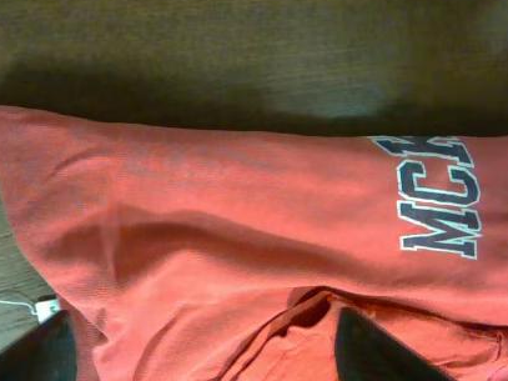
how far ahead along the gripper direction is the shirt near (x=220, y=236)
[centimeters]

Roughly 6.8 centimeters.

